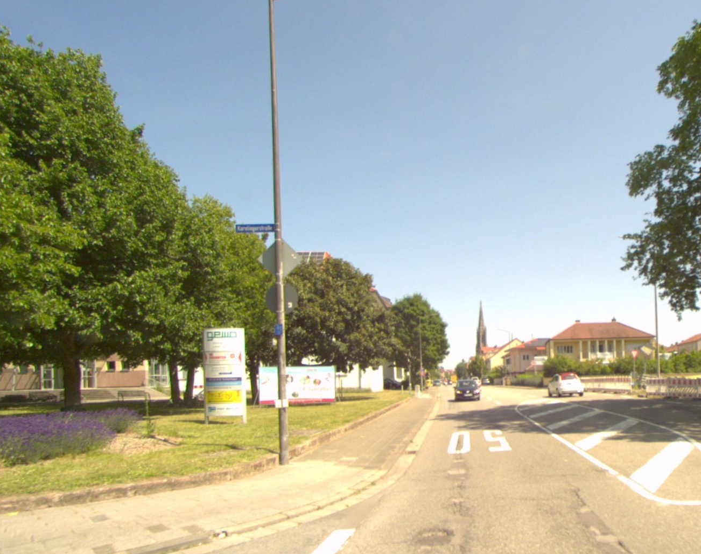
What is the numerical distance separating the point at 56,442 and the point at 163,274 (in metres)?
10.3

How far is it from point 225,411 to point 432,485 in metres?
10.0

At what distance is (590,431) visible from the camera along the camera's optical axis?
12209mm

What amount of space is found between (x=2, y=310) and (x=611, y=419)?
16.5 meters

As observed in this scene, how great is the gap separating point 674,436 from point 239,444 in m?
10.3

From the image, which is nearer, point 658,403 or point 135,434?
point 135,434

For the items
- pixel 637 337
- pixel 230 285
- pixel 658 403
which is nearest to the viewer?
pixel 658 403

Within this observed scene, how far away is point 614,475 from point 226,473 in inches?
253

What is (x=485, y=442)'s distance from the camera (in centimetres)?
1206

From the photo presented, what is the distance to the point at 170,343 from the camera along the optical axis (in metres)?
18.6

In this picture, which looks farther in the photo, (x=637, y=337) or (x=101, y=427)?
(x=637, y=337)

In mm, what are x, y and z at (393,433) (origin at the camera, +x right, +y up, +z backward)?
(1315, -4714, -14641)

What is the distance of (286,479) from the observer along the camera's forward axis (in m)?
8.45

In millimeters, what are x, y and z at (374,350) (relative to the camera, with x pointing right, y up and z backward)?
(1618, -4403, -30629)

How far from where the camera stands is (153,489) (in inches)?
289

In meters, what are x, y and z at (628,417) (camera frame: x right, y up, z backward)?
(9.47, -4.58, -14.67)

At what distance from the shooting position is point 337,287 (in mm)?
32094

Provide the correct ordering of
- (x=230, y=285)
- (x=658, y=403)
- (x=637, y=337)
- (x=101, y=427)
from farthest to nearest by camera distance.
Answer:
(x=637, y=337) > (x=230, y=285) > (x=658, y=403) > (x=101, y=427)

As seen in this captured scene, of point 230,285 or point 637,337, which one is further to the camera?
point 637,337

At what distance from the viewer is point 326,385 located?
24679mm

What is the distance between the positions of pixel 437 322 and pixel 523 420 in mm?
47176

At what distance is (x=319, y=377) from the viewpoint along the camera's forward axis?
24.7 m

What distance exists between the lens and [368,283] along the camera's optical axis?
3699 cm
